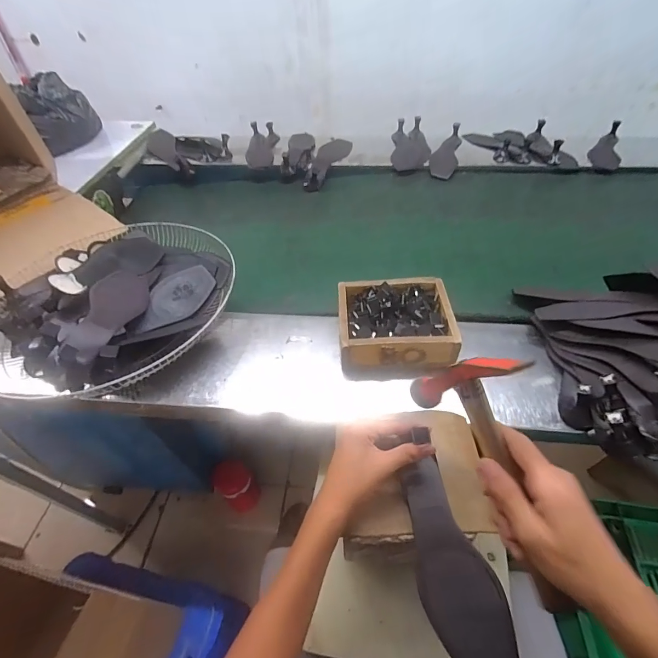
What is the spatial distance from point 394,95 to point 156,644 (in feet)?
6.953

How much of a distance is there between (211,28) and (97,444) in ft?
6.018

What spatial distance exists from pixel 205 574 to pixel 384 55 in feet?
7.147

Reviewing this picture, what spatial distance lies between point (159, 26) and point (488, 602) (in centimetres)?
236.2

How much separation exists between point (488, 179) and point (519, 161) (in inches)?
5.11

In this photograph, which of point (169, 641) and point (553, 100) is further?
point (553, 100)

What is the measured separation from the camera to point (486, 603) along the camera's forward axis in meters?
0.374

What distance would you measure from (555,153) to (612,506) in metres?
0.881

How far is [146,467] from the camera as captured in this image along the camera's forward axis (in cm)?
116.9

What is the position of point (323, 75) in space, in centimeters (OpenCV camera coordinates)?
(-2.6, -117.5, 169.4)

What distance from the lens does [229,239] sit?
0.854 meters

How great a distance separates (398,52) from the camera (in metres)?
1.662

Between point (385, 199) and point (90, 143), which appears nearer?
point (385, 199)

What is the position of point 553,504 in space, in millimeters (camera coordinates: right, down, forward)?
(171, 134, 280)

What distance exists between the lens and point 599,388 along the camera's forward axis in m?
0.484

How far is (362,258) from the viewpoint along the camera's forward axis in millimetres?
804

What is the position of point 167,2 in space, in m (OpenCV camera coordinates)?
(-0.733, -1.485, 1.663)

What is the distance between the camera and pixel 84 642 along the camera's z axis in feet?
1.704

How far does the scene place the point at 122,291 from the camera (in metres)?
0.606

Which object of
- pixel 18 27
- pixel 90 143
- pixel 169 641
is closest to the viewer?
pixel 169 641

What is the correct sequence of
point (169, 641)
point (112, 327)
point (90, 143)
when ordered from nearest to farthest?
1. point (112, 327)
2. point (169, 641)
3. point (90, 143)

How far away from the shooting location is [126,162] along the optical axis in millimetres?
1067

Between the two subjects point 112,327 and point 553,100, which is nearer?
point 112,327
